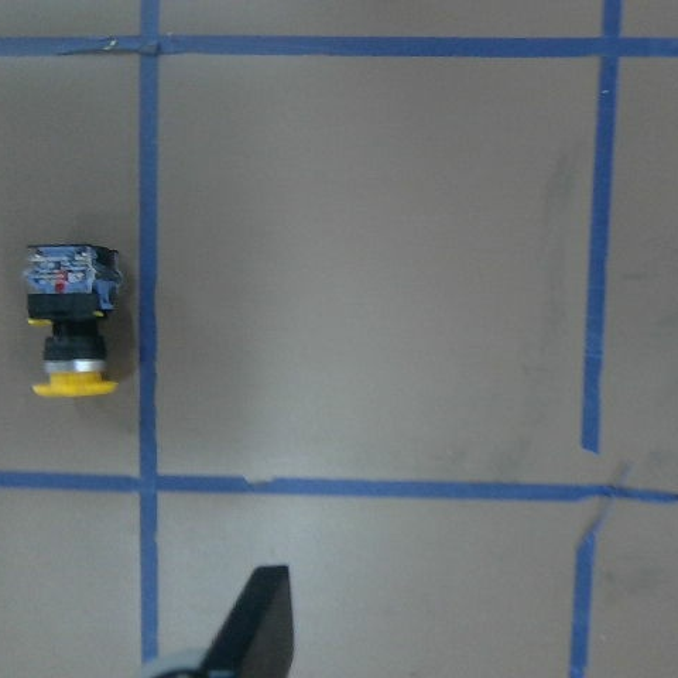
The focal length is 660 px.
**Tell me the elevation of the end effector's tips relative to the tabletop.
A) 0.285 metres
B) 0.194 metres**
B) 0.194 metres

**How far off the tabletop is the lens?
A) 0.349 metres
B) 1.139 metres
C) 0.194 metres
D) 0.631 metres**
A) 0.349 metres

